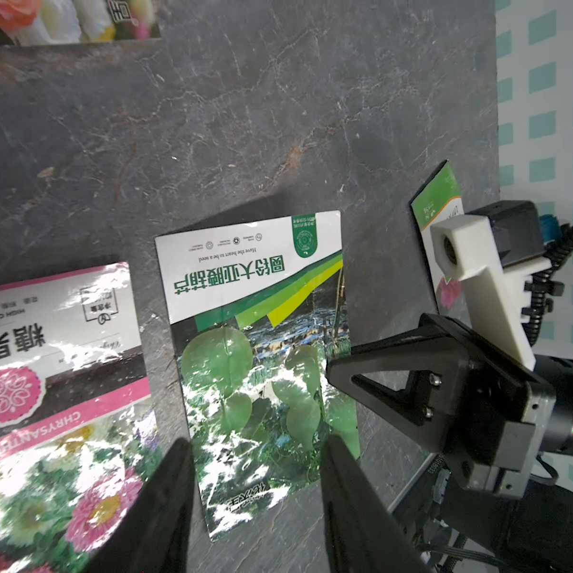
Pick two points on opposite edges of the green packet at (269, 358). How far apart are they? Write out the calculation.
True size ≈ 17.9 cm
Edge pixels: (246, 223), (293, 491)
Size in the image = sqrt((293 - 246)^2 + (491 - 223)^2) = 272 px
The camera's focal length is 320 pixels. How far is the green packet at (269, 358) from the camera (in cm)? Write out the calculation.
Distance = focal length * true size / size in the image = 320 * 17.9 / 272 = 21.1 cm
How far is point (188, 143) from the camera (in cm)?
17.9
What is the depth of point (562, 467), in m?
0.562
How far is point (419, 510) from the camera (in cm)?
35.2
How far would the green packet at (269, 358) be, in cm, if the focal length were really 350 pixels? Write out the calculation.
Distance = focal length * true size / size in the image = 350 * 17.9 / 272 = 23.0 cm
